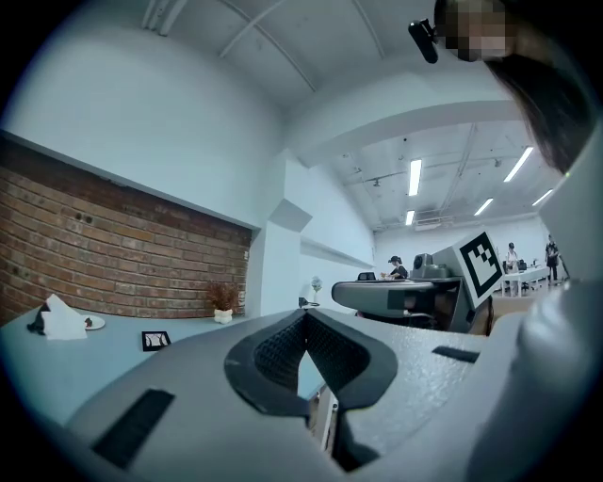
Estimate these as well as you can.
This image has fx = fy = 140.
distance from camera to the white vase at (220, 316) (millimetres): 709
